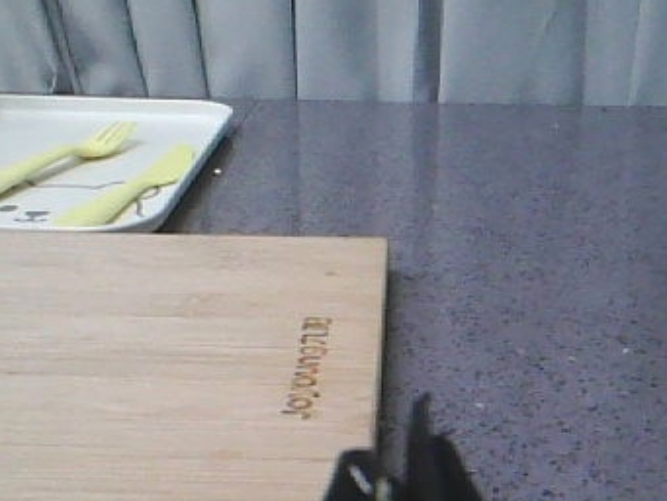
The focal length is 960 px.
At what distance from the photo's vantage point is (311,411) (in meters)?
0.29

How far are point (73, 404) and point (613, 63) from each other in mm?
569

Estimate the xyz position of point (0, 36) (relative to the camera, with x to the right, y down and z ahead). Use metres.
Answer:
(-0.259, -0.167, 0.771)

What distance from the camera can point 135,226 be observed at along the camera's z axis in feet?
1.51

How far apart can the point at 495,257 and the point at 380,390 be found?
0.542ft

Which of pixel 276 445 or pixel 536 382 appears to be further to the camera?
pixel 536 382

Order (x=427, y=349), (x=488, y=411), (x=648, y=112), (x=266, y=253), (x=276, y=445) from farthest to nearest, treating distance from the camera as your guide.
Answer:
(x=648, y=112) > (x=266, y=253) > (x=427, y=349) > (x=488, y=411) > (x=276, y=445)

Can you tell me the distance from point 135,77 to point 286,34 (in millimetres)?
127

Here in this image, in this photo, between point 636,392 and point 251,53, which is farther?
point 251,53

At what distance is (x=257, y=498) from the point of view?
25.5 centimetres

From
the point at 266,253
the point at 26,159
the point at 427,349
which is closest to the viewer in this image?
the point at 427,349

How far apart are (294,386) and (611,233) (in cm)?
24.5

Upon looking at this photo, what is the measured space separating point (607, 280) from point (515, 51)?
35.8cm

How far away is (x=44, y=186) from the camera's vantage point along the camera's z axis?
21.50 inches

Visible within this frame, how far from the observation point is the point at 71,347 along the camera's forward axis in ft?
1.10

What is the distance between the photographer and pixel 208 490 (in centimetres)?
25.9

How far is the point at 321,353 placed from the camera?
12.97 inches

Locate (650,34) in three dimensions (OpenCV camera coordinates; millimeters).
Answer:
(242, -165, 728)

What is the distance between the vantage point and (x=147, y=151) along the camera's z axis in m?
0.61

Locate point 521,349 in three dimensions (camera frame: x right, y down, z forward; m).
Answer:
(0.072, 0.038, 0.368)

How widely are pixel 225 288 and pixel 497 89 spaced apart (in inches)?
17.37

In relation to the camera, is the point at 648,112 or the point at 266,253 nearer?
the point at 266,253

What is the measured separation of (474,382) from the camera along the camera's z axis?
1.127 ft
